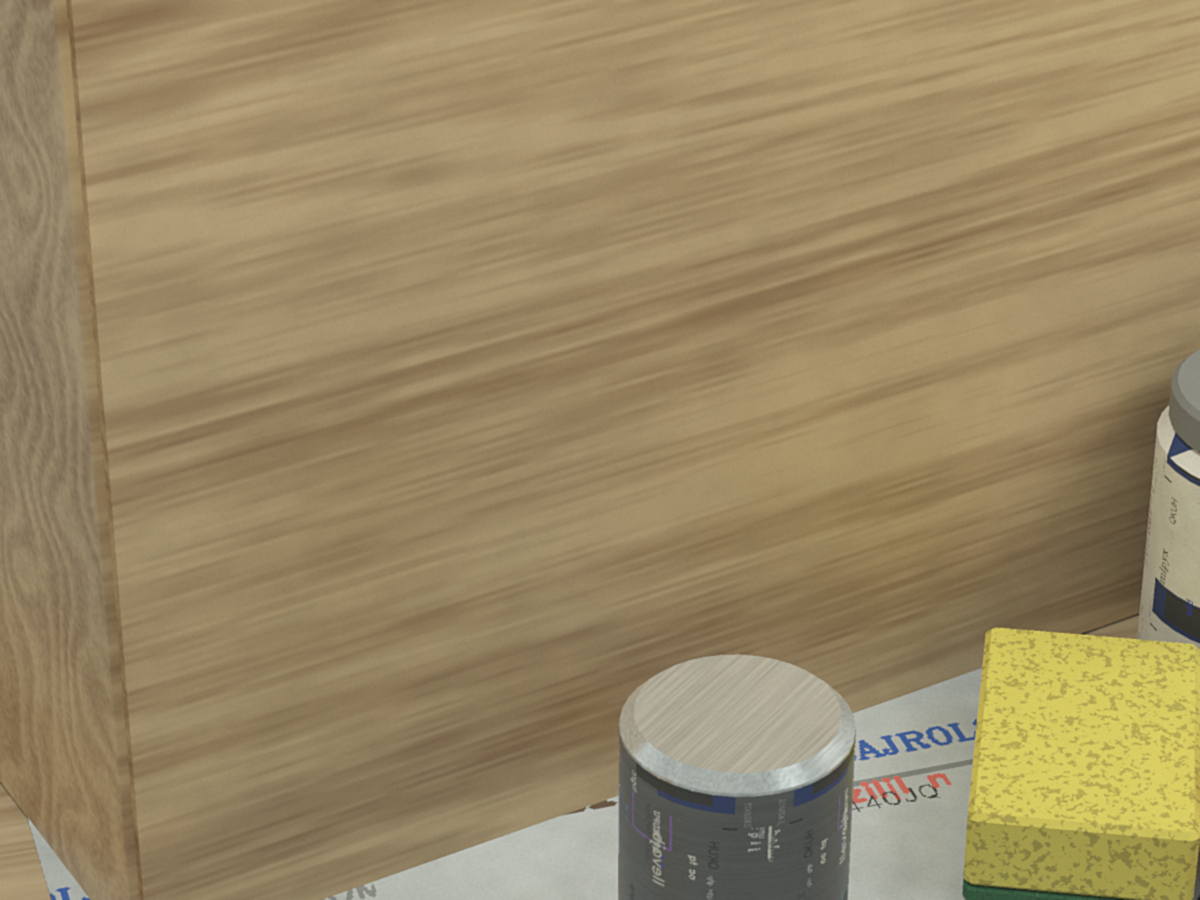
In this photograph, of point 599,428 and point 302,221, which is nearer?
point 302,221

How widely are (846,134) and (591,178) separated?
9.1 cm

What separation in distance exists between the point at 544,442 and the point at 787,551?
0.114 meters

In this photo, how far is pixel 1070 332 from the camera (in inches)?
45.43

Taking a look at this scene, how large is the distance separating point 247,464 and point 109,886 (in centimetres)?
15.5

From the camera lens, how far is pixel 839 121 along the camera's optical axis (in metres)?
1.060

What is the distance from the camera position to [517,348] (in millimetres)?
1034

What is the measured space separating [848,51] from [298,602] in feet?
0.770

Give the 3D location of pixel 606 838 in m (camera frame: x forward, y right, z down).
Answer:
(1.119, 0.002, 0.125)

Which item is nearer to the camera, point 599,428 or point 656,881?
point 656,881

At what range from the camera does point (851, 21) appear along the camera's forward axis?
1.045m

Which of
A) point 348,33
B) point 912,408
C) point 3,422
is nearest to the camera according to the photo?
point 348,33

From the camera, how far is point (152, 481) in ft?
3.235

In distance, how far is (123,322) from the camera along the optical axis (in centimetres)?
95.7

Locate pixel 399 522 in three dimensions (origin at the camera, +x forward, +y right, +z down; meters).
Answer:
(1.040, -0.060, 0.022)

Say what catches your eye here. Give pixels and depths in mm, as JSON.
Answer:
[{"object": "sponge", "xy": [1084, 769], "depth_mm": 1095}]

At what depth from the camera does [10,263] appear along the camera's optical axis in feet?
3.265

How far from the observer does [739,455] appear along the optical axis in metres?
1.100
